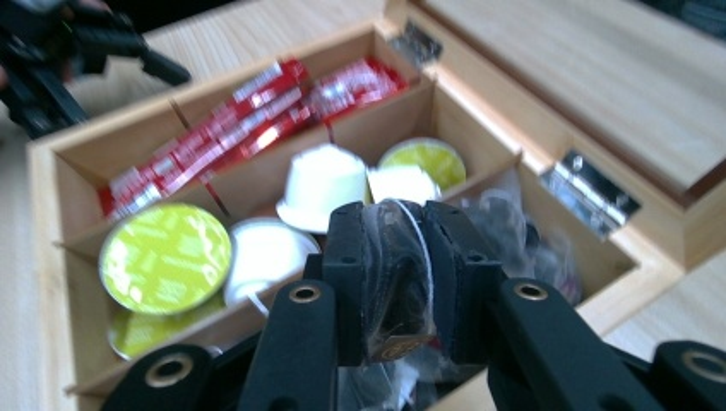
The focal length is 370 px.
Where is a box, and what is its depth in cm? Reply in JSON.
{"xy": [480, 101], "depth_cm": 20.1}
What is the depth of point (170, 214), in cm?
17.5
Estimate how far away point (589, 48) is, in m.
0.338
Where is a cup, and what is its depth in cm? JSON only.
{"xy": [326, 175], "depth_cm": 18.1}
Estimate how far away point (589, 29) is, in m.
0.353
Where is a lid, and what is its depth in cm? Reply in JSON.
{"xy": [613, 64], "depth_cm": 32.4}
